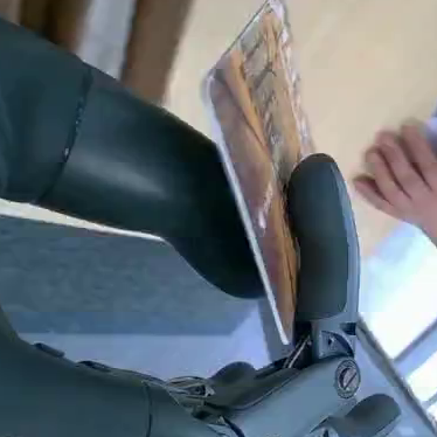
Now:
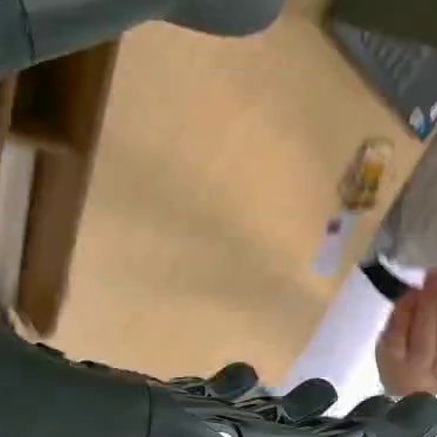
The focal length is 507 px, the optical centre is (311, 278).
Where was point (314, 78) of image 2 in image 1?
out of view
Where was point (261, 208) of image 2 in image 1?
[371, 72]
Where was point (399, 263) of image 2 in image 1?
out of view
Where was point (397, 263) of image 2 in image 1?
out of view
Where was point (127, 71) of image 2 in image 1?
out of view
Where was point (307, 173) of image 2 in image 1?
[430, 40]
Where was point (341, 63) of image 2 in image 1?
out of view
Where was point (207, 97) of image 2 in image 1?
out of view
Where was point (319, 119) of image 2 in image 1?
out of view
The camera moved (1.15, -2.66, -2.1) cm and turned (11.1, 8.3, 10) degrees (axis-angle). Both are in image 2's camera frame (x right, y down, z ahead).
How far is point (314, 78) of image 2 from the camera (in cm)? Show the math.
Same point in image 1: out of view, so can't triangulate
Depth ≈ 46.9 cm
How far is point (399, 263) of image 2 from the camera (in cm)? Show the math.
Same point in image 1: out of view, so can't triangulate
Depth ≈ 104.1 cm
